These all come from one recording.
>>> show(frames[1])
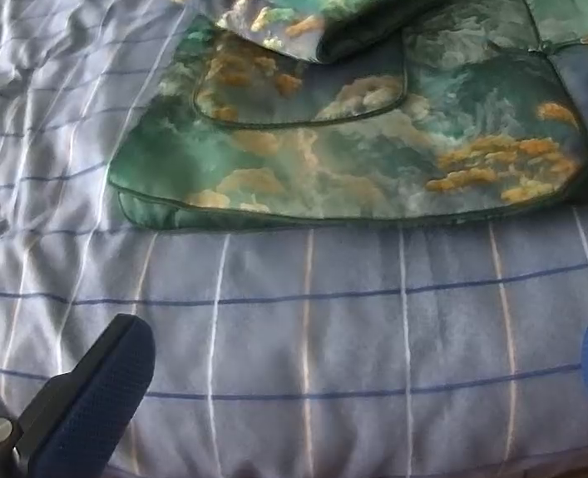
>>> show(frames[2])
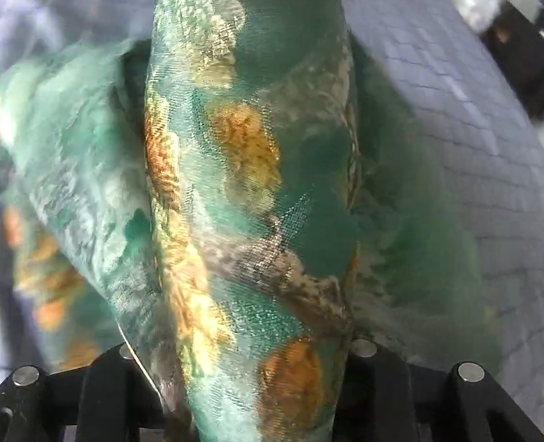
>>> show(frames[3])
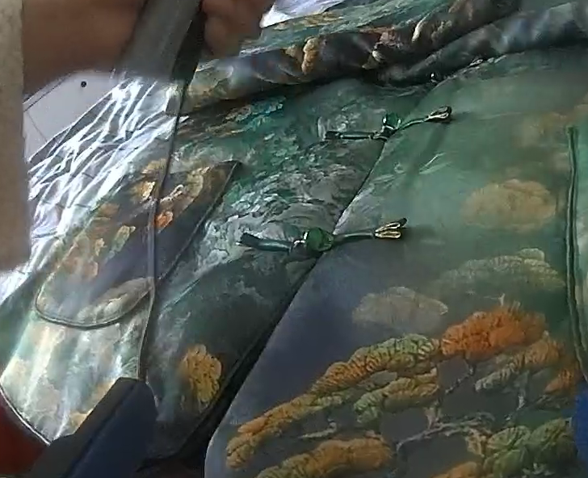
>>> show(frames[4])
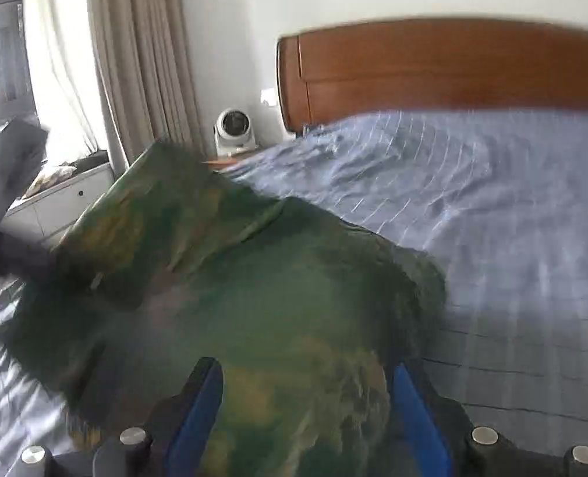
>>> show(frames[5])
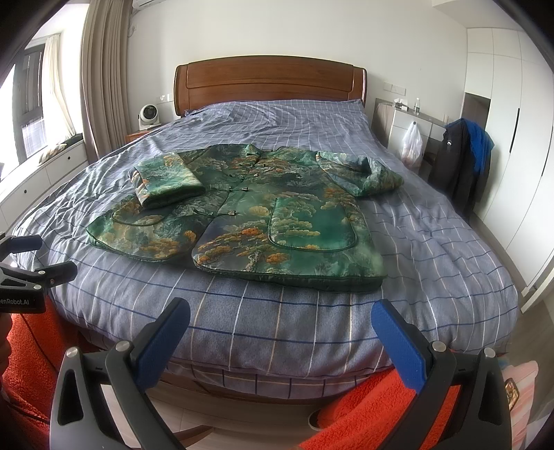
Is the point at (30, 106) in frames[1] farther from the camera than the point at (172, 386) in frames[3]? Yes
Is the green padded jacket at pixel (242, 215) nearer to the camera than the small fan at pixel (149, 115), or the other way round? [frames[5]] The green padded jacket
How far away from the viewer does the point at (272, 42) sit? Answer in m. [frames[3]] 0.442 meters
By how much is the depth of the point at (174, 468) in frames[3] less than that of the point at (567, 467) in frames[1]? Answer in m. 0.078 meters
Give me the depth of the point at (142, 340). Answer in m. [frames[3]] 0.226 meters
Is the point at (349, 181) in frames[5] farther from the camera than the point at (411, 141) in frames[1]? Yes
